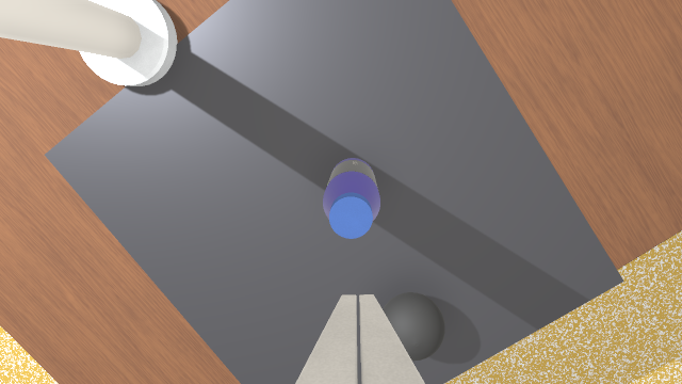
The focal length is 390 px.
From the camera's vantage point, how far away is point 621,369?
1304 millimetres

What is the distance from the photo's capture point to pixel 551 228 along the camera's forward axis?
40.6 cm

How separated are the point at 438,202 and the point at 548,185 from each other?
0.11m

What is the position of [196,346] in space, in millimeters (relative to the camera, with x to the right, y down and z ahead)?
(-170, 181, 454)

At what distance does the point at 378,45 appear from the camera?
0.37 metres

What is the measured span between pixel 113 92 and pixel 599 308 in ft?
4.80

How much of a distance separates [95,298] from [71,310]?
0.04m

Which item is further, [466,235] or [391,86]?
[466,235]

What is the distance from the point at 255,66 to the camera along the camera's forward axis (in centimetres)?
38.3

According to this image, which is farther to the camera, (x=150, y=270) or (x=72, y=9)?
(x=150, y=270)

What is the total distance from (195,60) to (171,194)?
5.59 inches

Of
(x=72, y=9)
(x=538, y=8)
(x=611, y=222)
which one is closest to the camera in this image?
(x=72, y=9)

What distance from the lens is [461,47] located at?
371 mm

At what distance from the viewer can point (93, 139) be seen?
40.5 centimetres

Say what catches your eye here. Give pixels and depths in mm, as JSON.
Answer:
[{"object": "bottle", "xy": [352, 205], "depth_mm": 263}, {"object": "ball", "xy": [416, 323], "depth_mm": 369}]

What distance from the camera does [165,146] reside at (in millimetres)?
403

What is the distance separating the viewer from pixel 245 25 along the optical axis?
37.5cm

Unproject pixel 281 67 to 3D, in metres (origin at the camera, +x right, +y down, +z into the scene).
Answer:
(-0.058, -0.123, 0.382)
